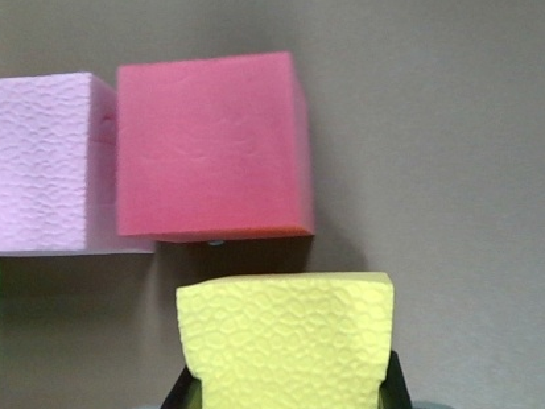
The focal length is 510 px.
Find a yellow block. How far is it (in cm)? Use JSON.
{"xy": [287, 351], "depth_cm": 13.2}
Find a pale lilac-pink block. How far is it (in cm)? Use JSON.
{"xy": [13, 174], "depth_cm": 16.1}
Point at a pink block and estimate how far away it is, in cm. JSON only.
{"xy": [213, 131], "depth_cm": 16.5}
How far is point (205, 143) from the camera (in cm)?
16.5
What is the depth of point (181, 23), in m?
0.237
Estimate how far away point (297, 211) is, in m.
0.162
